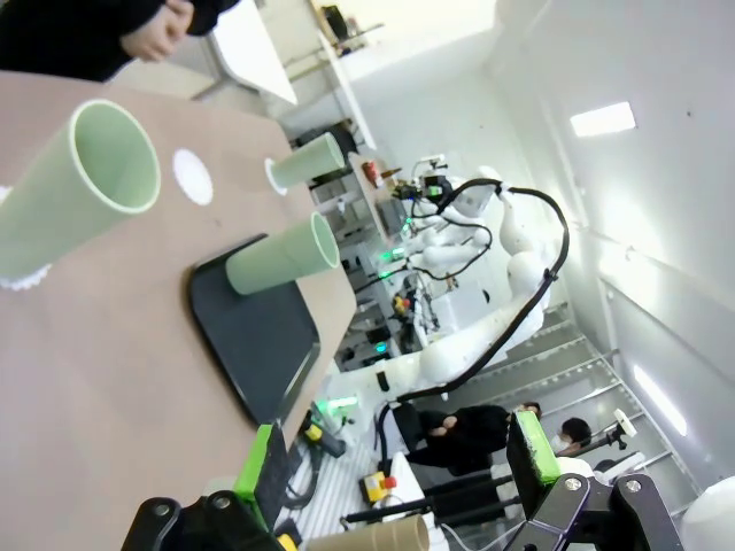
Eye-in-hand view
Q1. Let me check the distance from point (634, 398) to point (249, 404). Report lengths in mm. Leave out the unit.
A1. 4821

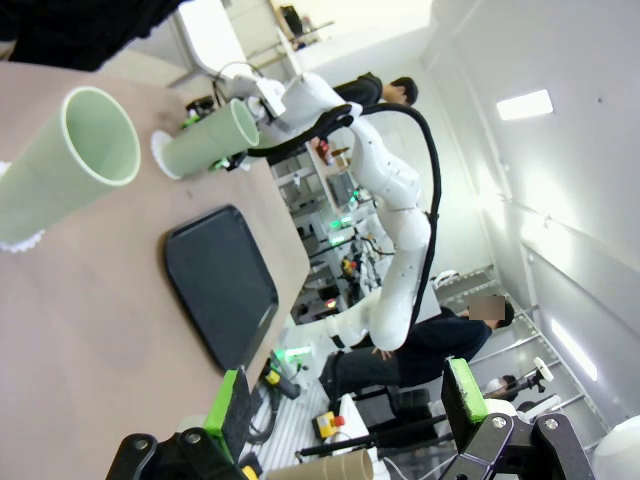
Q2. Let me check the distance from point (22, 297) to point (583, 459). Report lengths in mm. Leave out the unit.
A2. 419

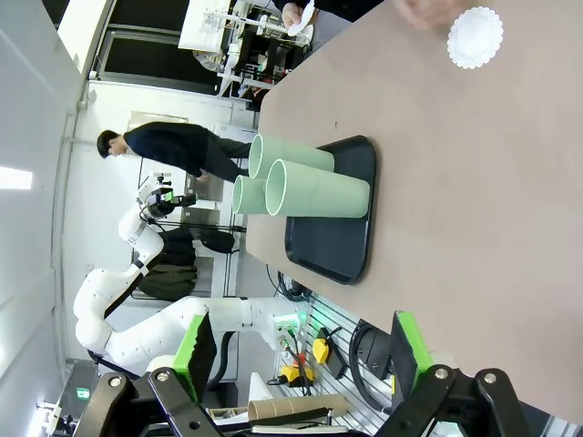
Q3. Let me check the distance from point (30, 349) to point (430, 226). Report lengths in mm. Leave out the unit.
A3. 4016

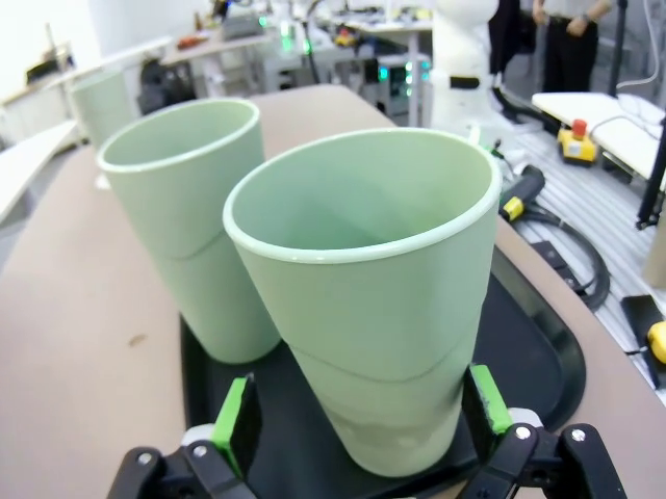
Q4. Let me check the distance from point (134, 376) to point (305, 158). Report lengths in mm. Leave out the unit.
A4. 223

